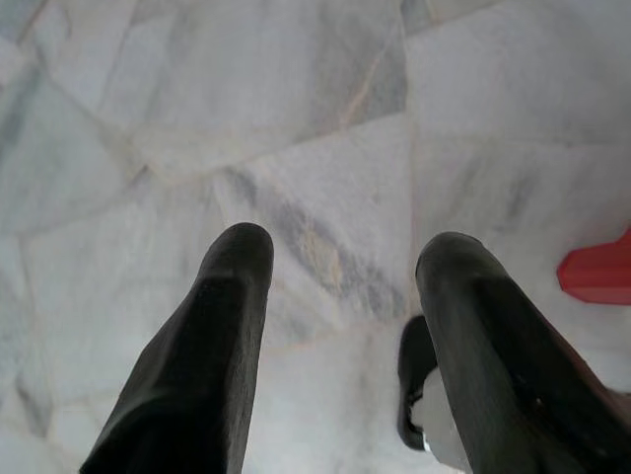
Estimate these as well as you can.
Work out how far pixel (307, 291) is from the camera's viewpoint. Around 66.6 cm.
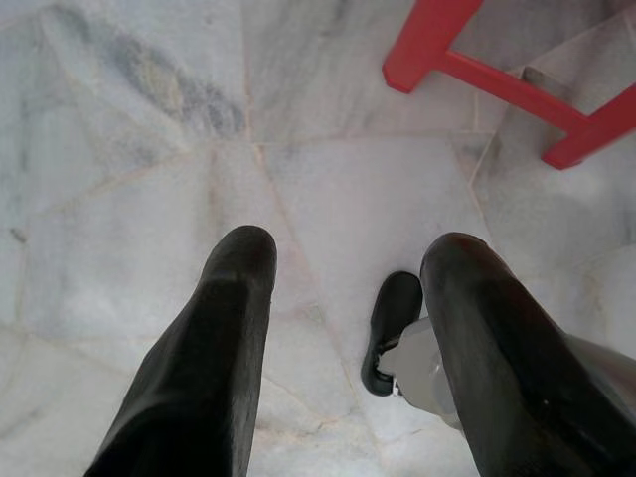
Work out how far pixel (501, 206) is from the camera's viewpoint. Around 64.8 cm.
